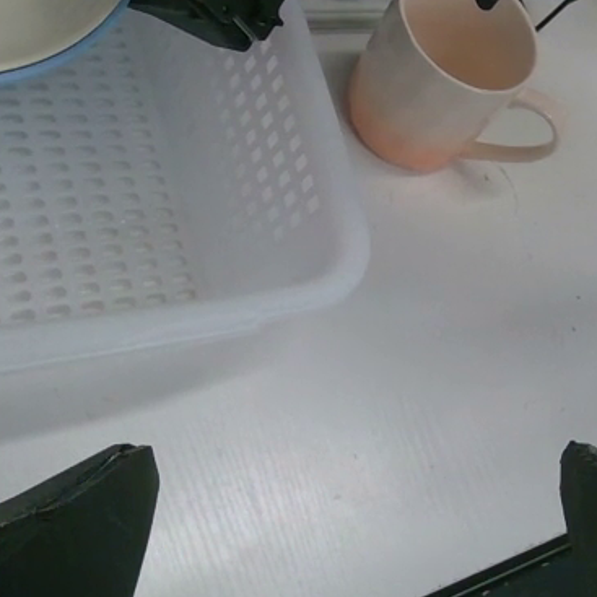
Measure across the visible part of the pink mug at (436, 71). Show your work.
Actual size ≈ 10.9 cm
Endpoints: (350, 80), (534, 62)
Apparent size = √((534 − 350)² + (80 − 62)²) = 185 px
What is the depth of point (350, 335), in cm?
40.6
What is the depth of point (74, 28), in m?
0.295
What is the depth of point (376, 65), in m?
0.399
